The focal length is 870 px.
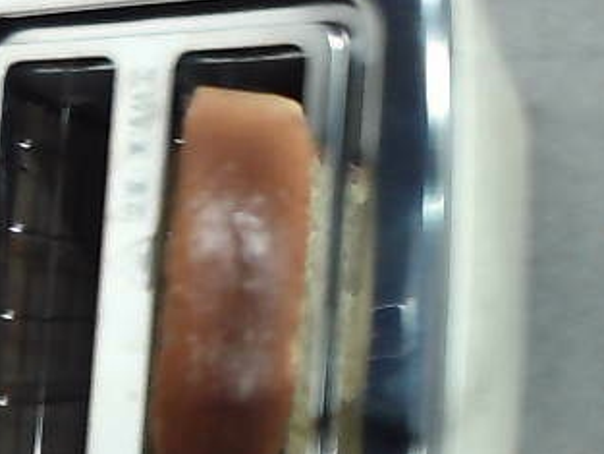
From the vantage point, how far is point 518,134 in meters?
0.353

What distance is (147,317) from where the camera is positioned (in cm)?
22.2

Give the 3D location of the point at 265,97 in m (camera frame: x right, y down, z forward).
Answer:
(-0.005, -0.016, 0.112)

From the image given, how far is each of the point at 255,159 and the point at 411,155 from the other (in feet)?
0.327

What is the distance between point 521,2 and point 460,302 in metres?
0.214

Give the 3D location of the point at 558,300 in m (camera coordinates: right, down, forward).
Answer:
(0.102, 0.030, 0.365)

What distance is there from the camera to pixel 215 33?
0.222 meters

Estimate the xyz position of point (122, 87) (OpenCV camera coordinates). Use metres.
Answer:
(-0.047, -0.037, 0.230)

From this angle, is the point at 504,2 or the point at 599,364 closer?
the point at 599,364

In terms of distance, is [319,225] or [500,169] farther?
[500,169]

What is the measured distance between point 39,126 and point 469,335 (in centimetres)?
13.5

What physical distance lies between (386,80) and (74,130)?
0.351ft

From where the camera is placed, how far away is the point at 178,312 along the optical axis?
10.2 centimetres

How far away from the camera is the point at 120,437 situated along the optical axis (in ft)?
0.726

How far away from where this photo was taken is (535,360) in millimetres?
366

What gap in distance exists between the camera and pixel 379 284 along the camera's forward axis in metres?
0.199

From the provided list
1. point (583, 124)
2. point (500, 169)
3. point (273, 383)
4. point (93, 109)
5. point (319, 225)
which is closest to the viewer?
point (273, 383)

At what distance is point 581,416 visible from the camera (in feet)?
1.170

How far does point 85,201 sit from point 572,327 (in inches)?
7.97

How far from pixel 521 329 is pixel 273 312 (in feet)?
0.917

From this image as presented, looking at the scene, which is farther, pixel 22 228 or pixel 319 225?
pixel 22 228

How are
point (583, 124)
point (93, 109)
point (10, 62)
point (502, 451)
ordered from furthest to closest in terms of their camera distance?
point (583, 124), point (502, 451), point (93, 109), point (10, 62)

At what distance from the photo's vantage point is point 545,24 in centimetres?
37.9
